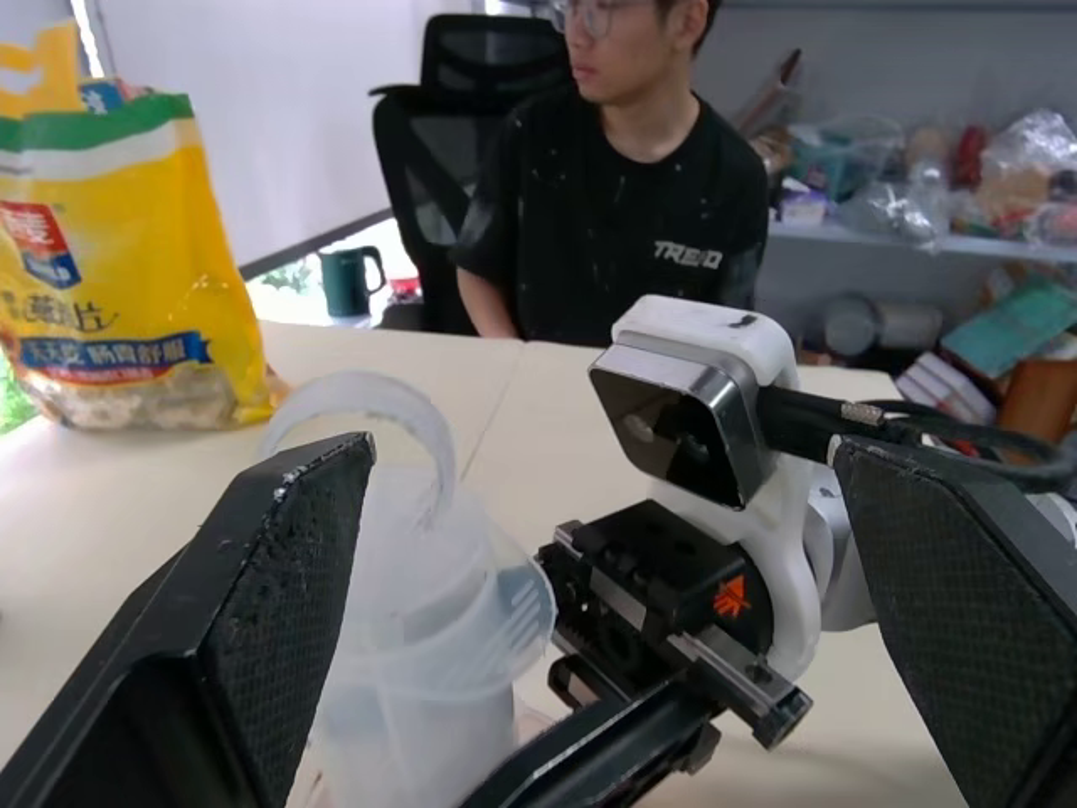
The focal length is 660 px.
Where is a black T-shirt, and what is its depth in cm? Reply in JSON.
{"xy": [578, 228], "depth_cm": 90.0}
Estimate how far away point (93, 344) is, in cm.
45.3
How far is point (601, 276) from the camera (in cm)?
91.1
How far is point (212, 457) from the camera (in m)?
0.497
